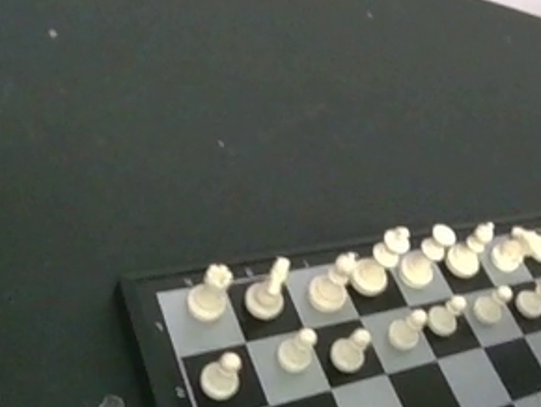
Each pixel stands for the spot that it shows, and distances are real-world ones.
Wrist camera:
So how far is pixel x=146, y=325 from pixel x=150, y=185?
3.7 inches.

So how far is pixel x=456, y=392 from pixel x=426, y=23?
13.6 inches.

So how far is pixel x=446, y=256 from pixel x=360, y=42?
8.3 inches.

Does pixel x=146, y=325 appear closer to the camera than pixel x=165, y=210 in this picture? (Y/N)
Y.

Find out if pixel x=150, y=185 is farther than 40 inches from the camera
(Y/N)
N.

Tell me the distance between the camera and pixel x=456, y=392.
14.0 inches.

